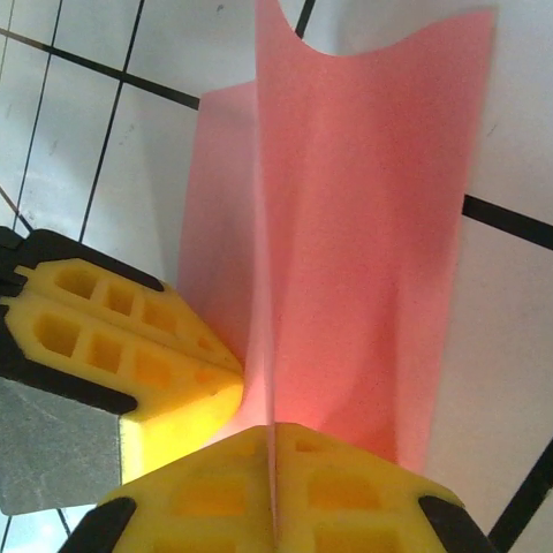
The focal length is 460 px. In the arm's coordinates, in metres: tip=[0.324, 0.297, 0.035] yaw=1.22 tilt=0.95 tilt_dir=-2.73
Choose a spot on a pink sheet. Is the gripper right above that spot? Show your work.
Pink sheet: pixel (328, 179)
Going straight down, the gripper lands at: (335, 435)
Offset right in the image ~ 0.004 m
Offset up in the image ~ 0.061 m
Image right, in the arm's axes = (cos(yaw), sin(yaw)) = (cos(1.22), sin(1.22)) = (0.344, 0.939)
Image up, in the arm's axes = (-sin(yaw), cos(yaw)) = (-0.939, 0.344)
Move = offset right * image right + offset up * image up = 0.004 * (0.344, 0.939) + 0.061 * (-0.939, 0.344) = (-0.056, 0.025) m
New position = tip + move = (0.324, 0.297) + (-0.056, 0.025) = (0.268, 0.322) m
Distance to move = sqrt((-0.056)**2 + 0.025**2) = 0.061 m
Lined up (within 0.02 m)? 0.061 >= 0.02, so no
